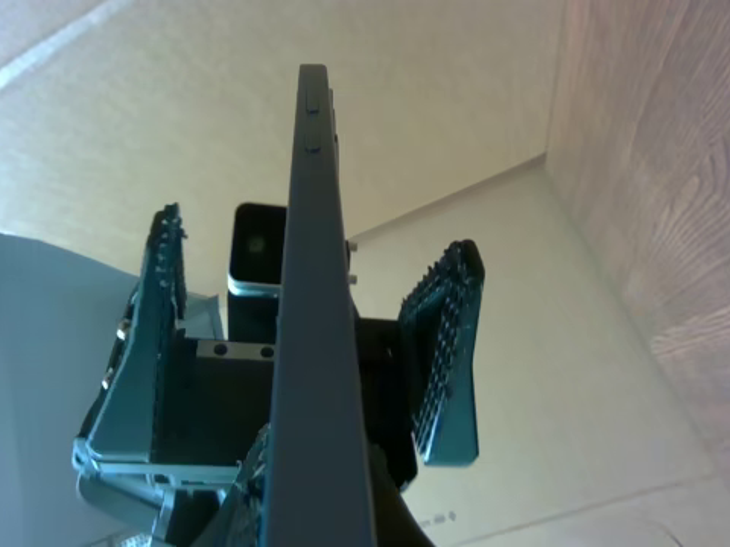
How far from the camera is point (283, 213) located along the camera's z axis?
242 millimetres

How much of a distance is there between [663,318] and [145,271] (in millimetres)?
776

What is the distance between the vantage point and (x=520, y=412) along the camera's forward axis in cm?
89.1

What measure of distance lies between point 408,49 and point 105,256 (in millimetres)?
563

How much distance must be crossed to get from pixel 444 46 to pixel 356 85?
0.112m

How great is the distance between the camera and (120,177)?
60.8cm

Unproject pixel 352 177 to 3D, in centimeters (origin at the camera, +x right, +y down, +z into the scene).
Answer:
(-2.2, -15.6, 80.0)

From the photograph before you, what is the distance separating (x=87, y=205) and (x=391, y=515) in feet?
2.294

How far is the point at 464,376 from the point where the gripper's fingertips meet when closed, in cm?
7.6

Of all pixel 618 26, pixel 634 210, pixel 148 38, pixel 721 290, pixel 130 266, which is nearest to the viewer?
pixel 148 38

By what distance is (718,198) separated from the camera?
0.470 meters

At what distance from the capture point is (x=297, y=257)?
0.083m

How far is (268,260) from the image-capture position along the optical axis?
229 mm

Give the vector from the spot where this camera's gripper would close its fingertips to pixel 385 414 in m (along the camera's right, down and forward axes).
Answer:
(0.015, 0.023, 0.109)

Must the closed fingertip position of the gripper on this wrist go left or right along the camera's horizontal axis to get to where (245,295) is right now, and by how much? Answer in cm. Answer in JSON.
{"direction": "left", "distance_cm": 4.8}

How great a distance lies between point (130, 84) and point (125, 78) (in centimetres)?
1.0

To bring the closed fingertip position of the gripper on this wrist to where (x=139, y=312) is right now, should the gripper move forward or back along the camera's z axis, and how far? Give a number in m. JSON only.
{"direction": "forward", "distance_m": 0.037}

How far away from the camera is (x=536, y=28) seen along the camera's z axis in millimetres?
610

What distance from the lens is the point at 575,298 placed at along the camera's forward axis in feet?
3.004

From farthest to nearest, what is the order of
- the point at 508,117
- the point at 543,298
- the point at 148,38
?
the point at 543,298
the point at 508,117
the point at 148,38

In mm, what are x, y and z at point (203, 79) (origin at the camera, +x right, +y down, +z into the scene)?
(-172, -206, 511)

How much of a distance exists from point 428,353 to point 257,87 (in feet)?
1.490

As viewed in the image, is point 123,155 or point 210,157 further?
point 210,157

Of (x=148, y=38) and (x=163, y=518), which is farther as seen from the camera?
(x=148, y=38)

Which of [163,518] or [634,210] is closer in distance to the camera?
[163,518]

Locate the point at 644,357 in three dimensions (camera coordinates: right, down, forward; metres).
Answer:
(0.472, 0.143, 0.869)

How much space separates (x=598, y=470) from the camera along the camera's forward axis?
2.782 feet
